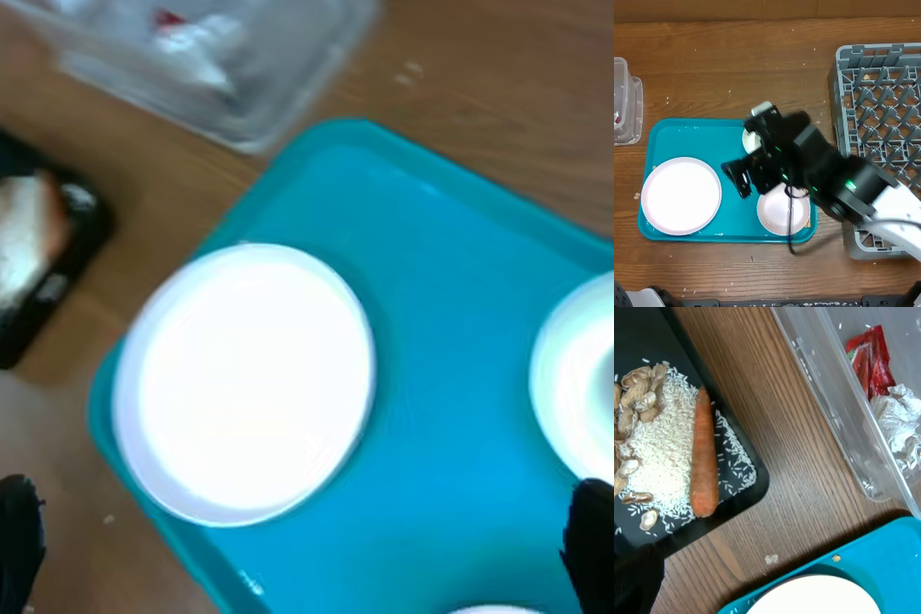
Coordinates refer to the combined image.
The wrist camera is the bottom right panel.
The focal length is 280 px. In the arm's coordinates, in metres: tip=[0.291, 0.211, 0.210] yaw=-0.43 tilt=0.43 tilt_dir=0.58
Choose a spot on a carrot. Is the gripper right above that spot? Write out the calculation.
Carrot: at (700, 453)
Spot straight below the gripper: (747, 474)
Offset right in the picture ≈ -0.048 m
Offset up in the picture ≈ 0.024 m
Picture right, in the arm's axes = (cos(yaw), sin(yaw)) = (cos(-0.43), sin(-0.43)) = (0.909, -0.417)
Picture up, in the arm's axes = (-sin(yaw), cos(yaw)) = (0.417, 0.909)
Move = offset right · picture right + offset up · picture up = -0.048 · (0.909, -0.417) + 0.024 · (0.417, 0.909) = (-0.034, 0.042) m
Goal = tip + move = (0.291, 0.211) + (-0.034, 0.042) = (0.257, 0.253) m
Distance to move = √((-0.034)² + 0.042²) = 0.054 m
Lined up (within 0.02 m)? 0.054 ≥ 0.02, so no
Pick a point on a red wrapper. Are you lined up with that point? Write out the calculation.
Red wrapper: at (871, 362)
Spot straight below the gripper: (747, 474)
Offset right in the picture ≈ 0.125 m
Offset up in the picture ≈ 0.118 m
Picture right, in the arm's axes = (cos(yaw), sin(yaw)) = (cos(-0.43), sin(-0.43)) = (0.909, -0.417)
Picture up, in the arm's axes = (-sin(yaw), cos(yaw)) = (0.417, 0.909)
Move = offset right · picture right + offset up · picture up = 0.125 · (0.909, -0.417) + 0.118 · (0.417, 0.909) = (0.163, 0.055) m
Goal = tip + move = (0.291, 0.211) + (0.163, 0.055) = (0.454, 0.266) m
Distance to move = √(0.163² + 0.055²) = 0.172 m
Lined up (within 0.02 m)? 0.172 ≥ 0.02, so no
